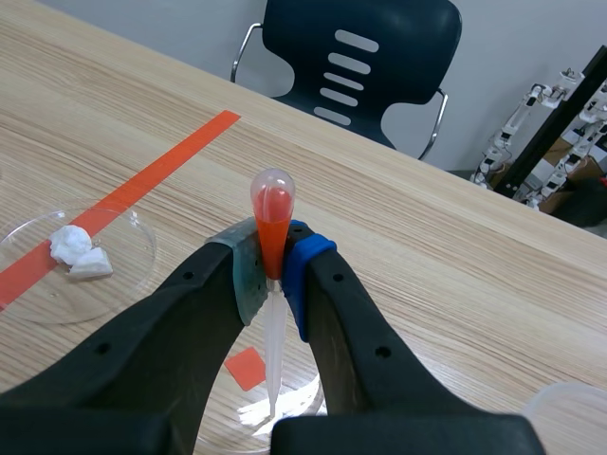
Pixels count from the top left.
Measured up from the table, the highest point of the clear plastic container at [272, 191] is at 6.2 inches.
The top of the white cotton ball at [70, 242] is 0.7 inches above the table.
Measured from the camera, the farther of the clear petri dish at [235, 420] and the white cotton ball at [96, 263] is the white cotton ball.
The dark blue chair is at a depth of 36.3 inches.
